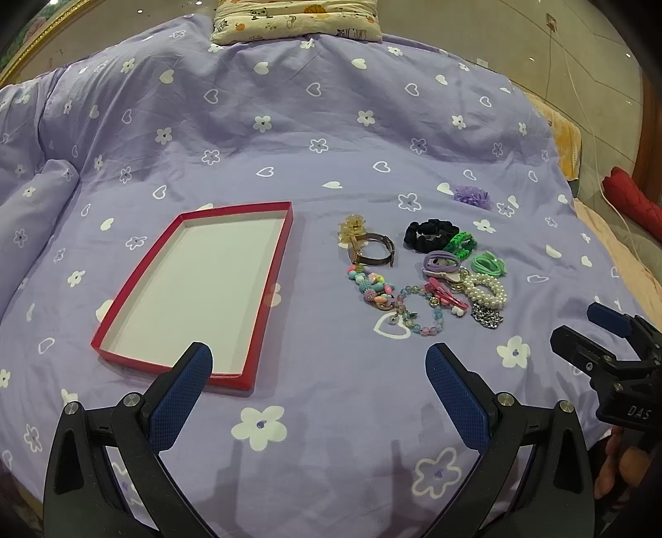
Report the depth value at the spot at (420, 234).
Answer: 33.7 cm.
Please determine how far apart the spot at (235, 423) and the spot at (330, 348) are.
Answer: 10.9 cm.
Depth-wise, which is further back, the spot at (330, 348) or the spot at (219, 230)?
Answer: The spot at (219, 230).
